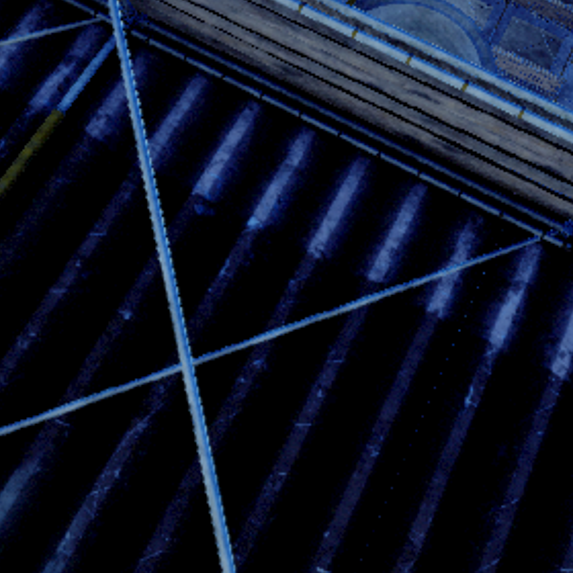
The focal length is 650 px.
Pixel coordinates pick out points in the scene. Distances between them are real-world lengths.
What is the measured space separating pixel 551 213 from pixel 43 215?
12.9 ft

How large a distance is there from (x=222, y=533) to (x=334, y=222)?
256cm

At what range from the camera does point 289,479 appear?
4.78m

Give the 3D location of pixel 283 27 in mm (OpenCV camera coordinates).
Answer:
(-17, -1765, 4226)

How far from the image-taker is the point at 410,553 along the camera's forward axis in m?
4.66

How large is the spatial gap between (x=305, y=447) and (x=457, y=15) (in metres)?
4.15

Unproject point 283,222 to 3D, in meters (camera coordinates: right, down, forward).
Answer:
(0.00, -0.54, 5.16)

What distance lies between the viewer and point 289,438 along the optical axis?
4794mm

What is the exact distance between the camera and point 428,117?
438 cm

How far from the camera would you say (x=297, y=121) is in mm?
5262

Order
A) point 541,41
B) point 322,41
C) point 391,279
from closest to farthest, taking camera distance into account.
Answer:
point 322,41 < point 391,279 < point 541,41

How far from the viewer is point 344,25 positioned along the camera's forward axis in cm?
354

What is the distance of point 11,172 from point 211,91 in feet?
5.33

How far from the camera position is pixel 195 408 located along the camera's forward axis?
3178mm

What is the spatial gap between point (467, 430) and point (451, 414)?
15 centimetres

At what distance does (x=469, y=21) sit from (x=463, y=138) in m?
2.19

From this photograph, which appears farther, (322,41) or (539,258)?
(539,258)

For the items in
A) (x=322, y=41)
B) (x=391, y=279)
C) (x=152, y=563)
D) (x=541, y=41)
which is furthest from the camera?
(x=541, y=41)

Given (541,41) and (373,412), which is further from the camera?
(541,41)

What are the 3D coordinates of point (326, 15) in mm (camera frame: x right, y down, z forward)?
(232, -1569, 3556)

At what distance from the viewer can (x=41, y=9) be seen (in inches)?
212

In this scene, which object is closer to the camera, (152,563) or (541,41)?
(152,563)

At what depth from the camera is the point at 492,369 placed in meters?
4.83
